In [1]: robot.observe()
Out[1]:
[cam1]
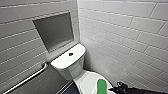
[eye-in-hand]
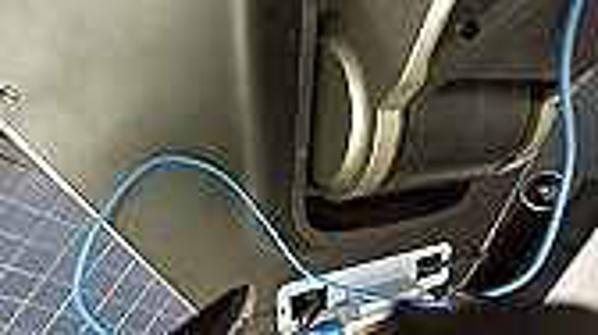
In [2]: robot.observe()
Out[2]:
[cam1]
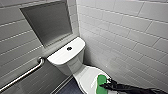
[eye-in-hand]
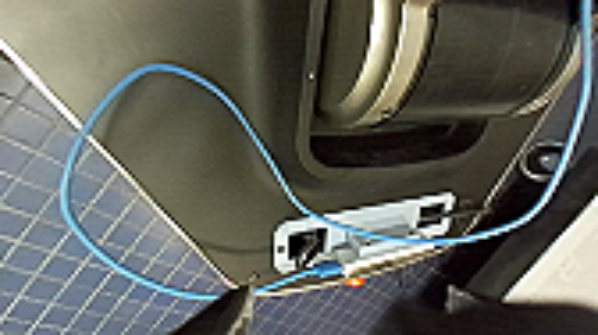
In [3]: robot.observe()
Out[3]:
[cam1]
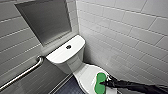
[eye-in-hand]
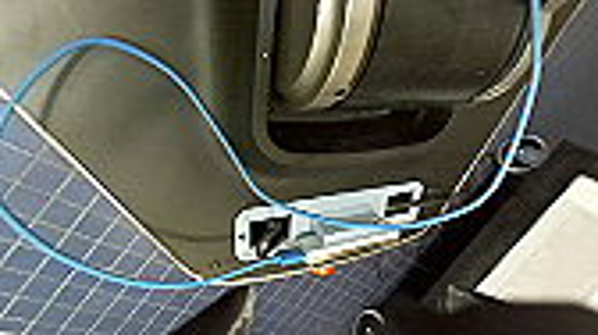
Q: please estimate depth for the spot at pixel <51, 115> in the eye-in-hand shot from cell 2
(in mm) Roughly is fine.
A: 458
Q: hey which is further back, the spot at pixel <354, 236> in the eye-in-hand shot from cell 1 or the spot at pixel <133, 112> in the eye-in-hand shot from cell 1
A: spot at pixel <354, 236> in the eye-in-hand shot from cell 1
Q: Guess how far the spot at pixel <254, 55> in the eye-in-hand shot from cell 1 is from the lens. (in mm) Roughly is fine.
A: 234
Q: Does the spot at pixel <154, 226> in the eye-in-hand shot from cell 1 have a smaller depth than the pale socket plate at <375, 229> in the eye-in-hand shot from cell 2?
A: Yes.
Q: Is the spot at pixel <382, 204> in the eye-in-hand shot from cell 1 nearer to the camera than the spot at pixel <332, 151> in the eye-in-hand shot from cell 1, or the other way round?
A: spot at pixel <332, 151> in the eye-in-hand shot from cell 1
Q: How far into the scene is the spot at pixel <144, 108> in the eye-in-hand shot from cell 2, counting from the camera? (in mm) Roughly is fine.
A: 209
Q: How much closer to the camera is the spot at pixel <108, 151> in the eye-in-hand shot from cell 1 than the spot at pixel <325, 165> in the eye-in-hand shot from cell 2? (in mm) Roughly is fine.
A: 45
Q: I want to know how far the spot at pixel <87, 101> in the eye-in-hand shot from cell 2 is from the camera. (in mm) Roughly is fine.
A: 194
